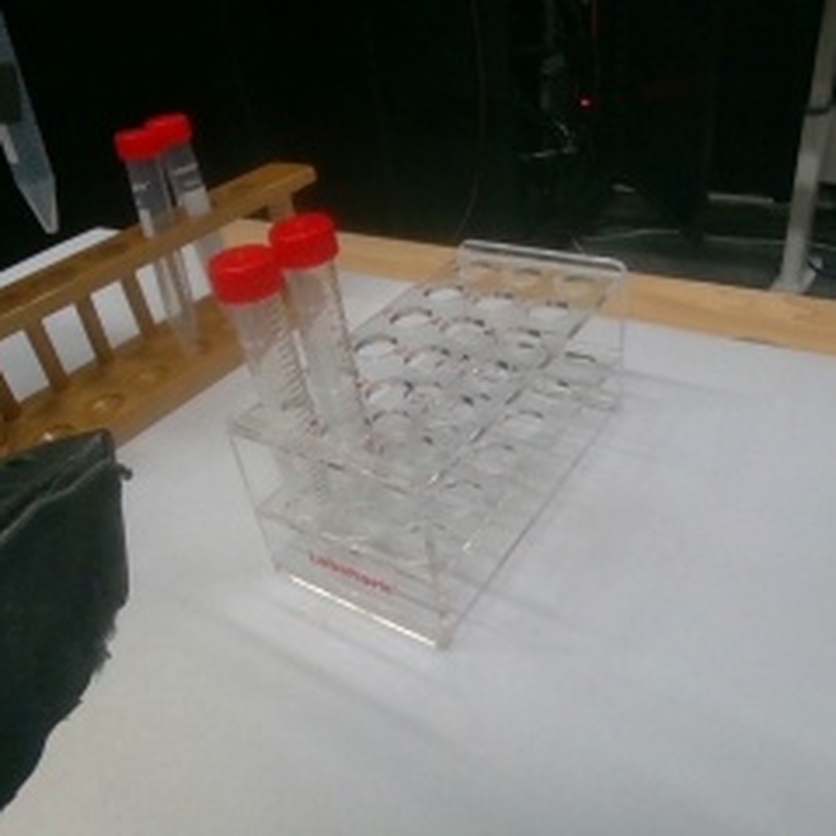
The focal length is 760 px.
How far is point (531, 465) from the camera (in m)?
0.32
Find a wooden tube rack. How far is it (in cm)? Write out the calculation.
Position in the image: (141, 374)
Edges: (87, 251), (162, 412)
Size in pixels = sqrt((162 - 87)^2 + (412 - 251)^2) = 178 px
Real size ≈ 8.7 cm
Distance = focal length * real size / size in pixels = 760 * 8.7 / 178 = 37.1 cm
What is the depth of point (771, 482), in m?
0.30
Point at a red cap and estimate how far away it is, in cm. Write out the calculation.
Position in the image: (249, 280)
Edges: (210, 273), (280, 273)
Size in pixels = 280 - 210 = 70 px
Real size ≈ 2.0 cm
Distance = focal length * real size / size in pixels = 760 * 2.0 / 70 = 21.7 cm
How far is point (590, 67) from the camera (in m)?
1.98
